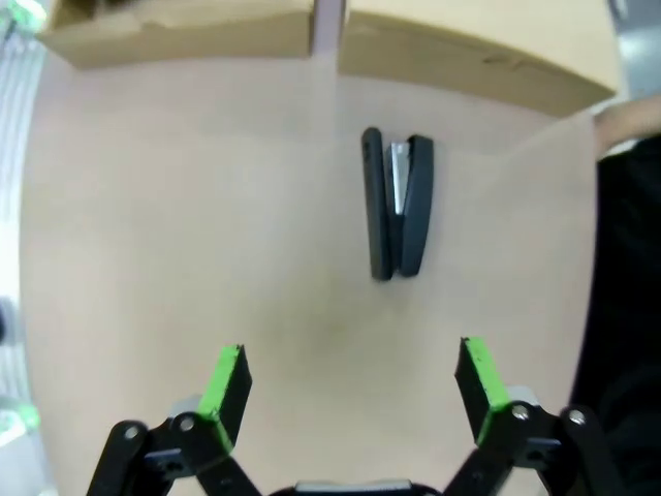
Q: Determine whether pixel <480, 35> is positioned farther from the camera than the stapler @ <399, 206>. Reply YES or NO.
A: NO
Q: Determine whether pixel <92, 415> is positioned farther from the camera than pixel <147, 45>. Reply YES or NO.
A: YES
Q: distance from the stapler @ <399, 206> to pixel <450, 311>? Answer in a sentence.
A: Going straight from the stapler @ <399, 206> to pixel <450, 311> covers 0.107 metres.
